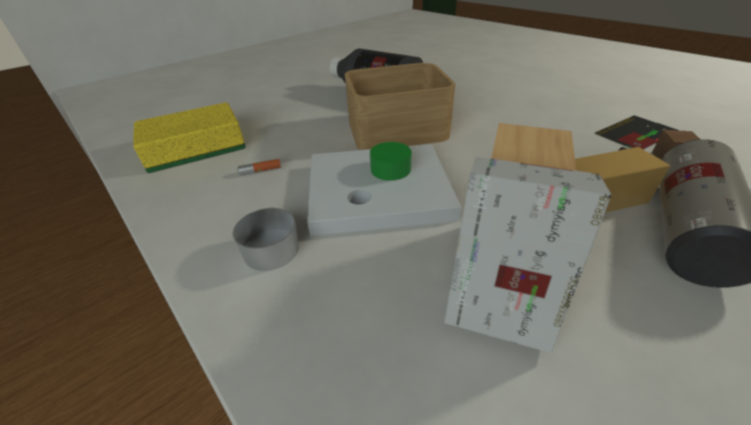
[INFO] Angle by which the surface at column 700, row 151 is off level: 22°
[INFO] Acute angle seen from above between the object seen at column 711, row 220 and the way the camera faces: 31°
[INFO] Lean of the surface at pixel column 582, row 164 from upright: 90°
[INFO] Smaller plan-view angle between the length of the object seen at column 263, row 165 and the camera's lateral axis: 17°
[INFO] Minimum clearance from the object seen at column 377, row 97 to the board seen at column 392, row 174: 2 cm
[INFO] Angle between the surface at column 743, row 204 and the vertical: 76°
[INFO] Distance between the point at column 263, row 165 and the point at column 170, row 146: 11 cm
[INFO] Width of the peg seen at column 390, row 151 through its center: 4 cm
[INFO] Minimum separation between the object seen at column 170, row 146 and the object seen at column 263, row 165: 5 cm
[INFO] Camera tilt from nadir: 51°
